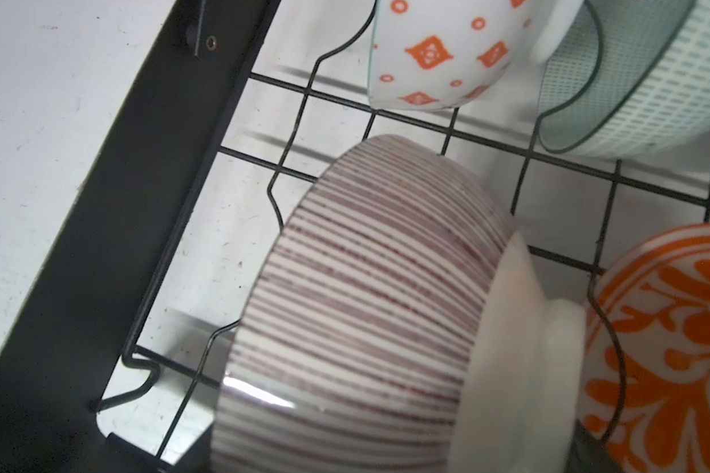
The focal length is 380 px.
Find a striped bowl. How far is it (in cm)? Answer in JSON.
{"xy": [393, 422], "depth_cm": 6.7}
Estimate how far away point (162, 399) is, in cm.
18.3
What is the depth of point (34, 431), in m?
0.131
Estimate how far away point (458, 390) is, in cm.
7.0
